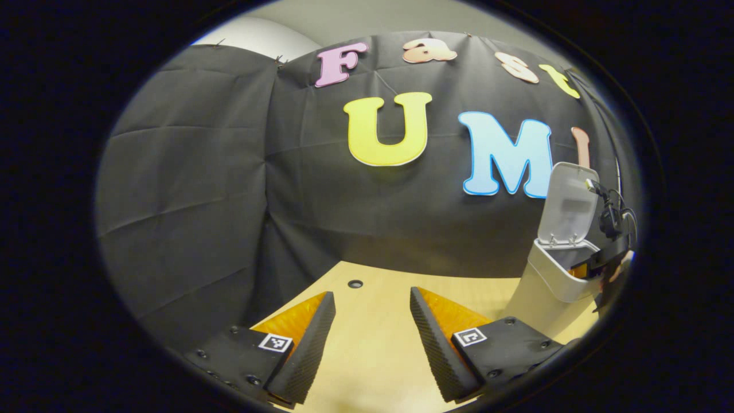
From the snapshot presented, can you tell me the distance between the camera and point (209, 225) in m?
0.583

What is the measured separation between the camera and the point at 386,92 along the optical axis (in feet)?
1.914

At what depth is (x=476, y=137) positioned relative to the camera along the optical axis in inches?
18.83

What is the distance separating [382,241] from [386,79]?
76.0cm

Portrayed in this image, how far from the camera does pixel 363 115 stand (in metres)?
0.621

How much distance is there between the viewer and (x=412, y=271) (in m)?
0.684

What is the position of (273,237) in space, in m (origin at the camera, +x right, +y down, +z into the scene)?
(-0.489, 0.156, 0.875)

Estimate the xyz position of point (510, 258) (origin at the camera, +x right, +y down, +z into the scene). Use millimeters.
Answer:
(547, 206, 517)

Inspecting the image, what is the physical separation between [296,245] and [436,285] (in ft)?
2.185

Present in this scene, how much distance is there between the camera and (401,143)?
1.937 feet

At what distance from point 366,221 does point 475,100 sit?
675 mm

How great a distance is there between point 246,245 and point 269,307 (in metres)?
0.453

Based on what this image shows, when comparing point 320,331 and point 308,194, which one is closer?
point 320,331

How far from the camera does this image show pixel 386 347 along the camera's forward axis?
33.7cm

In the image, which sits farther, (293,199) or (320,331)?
(293,199)

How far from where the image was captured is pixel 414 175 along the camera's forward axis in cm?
59.8

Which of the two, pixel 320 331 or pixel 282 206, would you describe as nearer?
pixel 320 331

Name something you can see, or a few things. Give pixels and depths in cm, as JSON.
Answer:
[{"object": "counter", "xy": [378, 344], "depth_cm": 35.1}]
